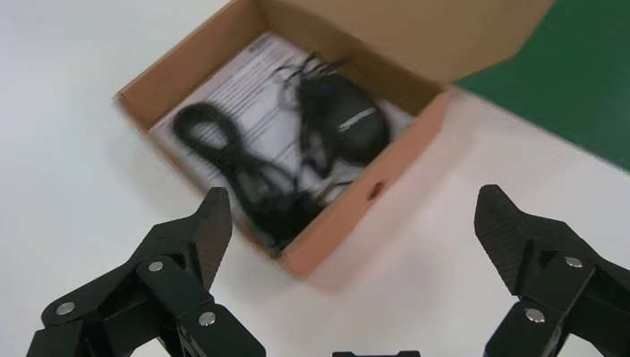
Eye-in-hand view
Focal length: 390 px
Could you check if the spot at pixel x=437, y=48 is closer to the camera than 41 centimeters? yes
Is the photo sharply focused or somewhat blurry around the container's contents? Somewhat blurry
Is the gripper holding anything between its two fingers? No, nothing is gripped
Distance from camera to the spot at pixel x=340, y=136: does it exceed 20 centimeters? yes
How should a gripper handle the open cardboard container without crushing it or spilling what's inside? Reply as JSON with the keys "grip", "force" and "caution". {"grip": "pinch one of the upright side walls", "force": "gentle", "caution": "keep it level so the contents don't fall out"}
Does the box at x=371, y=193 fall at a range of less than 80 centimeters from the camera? yes
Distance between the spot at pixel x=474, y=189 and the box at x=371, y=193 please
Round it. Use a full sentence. A string stretched from the spot at pixel x=474, y=189 to the box at x=371, y=193 would measure 9 centimeters.
